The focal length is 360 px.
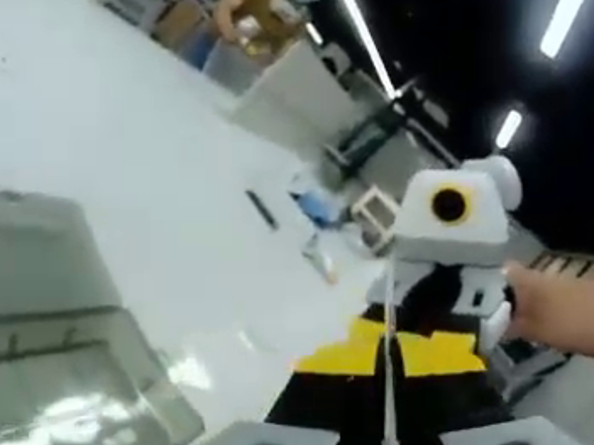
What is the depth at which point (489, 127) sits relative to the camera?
4351 millimetres

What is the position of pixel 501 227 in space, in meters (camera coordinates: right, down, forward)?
(0.128, 0.006, 0.200)

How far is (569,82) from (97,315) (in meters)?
3.730

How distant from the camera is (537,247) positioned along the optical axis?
5.031 metres

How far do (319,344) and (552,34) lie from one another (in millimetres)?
2508

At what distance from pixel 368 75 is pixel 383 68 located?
1.049 feet

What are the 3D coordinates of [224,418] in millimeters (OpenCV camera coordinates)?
(-82, 192, 313)

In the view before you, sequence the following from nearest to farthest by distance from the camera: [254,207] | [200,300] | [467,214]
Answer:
[467,214] < [200,300] < [254,207]

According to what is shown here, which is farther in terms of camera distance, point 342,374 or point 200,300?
point 200,300

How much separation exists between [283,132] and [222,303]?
3.639ft

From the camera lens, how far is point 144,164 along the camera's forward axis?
550mm

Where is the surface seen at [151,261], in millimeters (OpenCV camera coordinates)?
(-180, 50, 412)

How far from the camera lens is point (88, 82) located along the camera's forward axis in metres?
0.547

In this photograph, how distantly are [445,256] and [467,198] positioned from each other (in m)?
0.042

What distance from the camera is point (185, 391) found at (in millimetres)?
307

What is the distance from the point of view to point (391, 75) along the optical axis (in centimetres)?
509.0

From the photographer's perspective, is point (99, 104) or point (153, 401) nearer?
point (153, 401)

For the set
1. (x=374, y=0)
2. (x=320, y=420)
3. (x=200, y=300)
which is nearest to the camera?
(x=320, y=420)

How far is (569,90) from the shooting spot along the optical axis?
8.318 ft

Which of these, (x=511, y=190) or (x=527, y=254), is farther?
(x=527, y=254)

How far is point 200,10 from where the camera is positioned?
3.485m

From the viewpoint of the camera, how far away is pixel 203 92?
46.63 inches

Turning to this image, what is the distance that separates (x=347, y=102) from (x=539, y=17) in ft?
7.338
